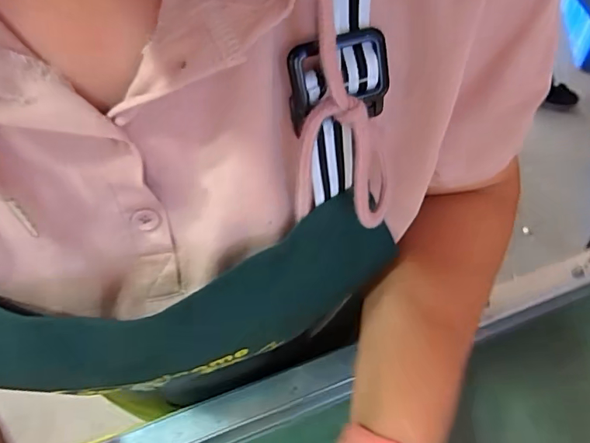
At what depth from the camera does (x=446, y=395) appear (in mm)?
266

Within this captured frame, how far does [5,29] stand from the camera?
161mm

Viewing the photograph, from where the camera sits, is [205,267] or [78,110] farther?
[205,267]

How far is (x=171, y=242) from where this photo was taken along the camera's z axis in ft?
0.73

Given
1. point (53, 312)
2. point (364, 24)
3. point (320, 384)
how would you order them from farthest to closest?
point (320, 384) → point (53, 312) → point (364, 24)

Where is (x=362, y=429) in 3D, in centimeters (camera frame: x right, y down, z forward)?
(3.6, 11.0, 25.5)

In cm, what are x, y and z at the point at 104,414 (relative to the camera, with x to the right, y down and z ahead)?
(-46.4, 47.0, 119.3)

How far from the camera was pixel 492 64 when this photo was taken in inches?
8.68

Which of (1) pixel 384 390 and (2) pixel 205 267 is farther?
(1) pixel 384 390

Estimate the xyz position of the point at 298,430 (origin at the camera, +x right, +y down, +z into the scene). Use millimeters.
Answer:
(3, 173, 401)

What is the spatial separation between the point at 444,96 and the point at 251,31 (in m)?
0.09

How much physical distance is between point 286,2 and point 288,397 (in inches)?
13.50

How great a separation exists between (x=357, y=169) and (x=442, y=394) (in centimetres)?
14.4

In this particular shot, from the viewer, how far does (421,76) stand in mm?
200

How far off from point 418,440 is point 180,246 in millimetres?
157

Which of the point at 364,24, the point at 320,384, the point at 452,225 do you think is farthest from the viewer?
the point at 320,384

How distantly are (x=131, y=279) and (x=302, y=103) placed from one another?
114mm

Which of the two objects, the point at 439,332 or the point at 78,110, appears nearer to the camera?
the point at 78,110

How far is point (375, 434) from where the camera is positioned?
24.8 centimetres

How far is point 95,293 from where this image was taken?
0.713 ft

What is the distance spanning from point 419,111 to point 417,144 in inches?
0.65

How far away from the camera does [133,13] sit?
0.17 metres

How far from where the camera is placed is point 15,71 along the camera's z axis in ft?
0.52
